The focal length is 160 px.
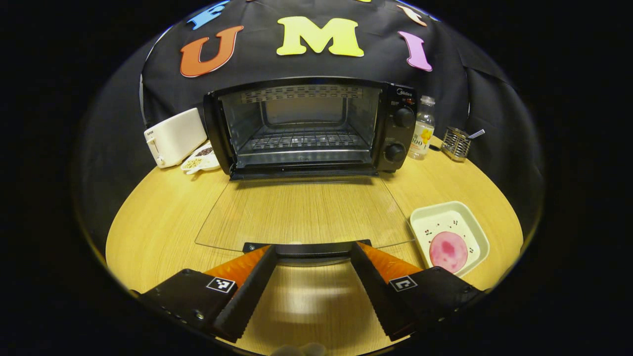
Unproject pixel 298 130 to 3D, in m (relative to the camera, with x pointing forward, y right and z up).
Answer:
(0.382, -0.042, 0.145)

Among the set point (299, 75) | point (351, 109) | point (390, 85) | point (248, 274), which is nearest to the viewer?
point (248, 274)

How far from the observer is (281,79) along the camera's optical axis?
0.162m

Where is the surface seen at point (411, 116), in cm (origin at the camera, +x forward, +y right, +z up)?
(18.4, 14.1, 10.7)

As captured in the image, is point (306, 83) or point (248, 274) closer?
point (248, 274)

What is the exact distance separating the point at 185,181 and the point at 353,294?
15.83 inches

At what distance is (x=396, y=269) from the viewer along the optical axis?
0.085 m

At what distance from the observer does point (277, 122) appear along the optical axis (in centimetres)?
40.2

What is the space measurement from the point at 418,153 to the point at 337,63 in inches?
18.07

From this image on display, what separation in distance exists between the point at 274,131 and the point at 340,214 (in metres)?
0.288

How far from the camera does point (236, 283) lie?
2.86 inches

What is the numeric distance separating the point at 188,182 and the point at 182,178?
40mm

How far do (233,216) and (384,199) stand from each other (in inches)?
9.30

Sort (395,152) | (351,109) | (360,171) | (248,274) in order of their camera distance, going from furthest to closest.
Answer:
(351,109) > (360,171) > (395,152) > (248,274)

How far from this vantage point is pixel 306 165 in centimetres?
25.6

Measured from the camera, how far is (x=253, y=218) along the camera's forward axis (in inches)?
8.16

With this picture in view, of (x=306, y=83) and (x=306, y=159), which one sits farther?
(x=306, y=159)

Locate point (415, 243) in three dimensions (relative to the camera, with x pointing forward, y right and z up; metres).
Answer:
(0.162, 0.131, -0.092)

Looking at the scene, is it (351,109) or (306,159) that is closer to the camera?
(306,159)

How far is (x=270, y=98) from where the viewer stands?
0.790 feet

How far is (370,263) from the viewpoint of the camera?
101mm

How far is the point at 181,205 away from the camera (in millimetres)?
217

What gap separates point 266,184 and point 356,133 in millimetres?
214
